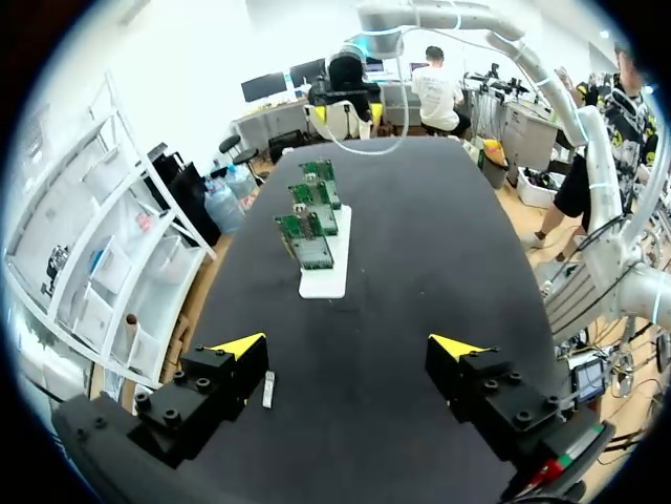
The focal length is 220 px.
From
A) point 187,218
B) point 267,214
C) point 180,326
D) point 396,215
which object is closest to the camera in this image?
point 396,215

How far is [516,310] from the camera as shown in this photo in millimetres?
284

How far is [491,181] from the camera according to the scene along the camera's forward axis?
1.542 metres

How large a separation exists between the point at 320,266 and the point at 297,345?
0.135 metres

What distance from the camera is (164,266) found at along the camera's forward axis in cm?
110.3

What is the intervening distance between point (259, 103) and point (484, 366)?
3257 millimetres

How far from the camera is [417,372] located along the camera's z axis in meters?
0.268

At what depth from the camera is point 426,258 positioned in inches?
15.13

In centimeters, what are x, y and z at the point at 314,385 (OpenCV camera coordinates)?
(-4.6, 18.7, 27.9)

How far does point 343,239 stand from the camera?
44.6 centimetres

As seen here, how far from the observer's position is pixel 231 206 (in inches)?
63.36

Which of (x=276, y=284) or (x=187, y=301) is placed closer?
(x=276, y=284)

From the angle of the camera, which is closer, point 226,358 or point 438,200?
point 226,358

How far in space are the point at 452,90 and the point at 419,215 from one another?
1790mm

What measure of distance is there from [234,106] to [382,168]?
2741mm

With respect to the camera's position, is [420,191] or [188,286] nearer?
[420,191]

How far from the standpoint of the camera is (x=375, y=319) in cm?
33.1

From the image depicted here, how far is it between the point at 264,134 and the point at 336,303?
3338 millimetres

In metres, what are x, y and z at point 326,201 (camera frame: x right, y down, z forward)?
(-0.032, -0.091, 0.353)

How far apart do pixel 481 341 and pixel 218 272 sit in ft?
1.781

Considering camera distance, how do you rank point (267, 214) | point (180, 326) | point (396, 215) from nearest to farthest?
point (396, 215) < point (267, 214) < point (180, 326)

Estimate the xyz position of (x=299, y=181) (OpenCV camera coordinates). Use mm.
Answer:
(-142, -229, 632)

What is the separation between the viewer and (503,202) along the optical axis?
147.8 centimetres
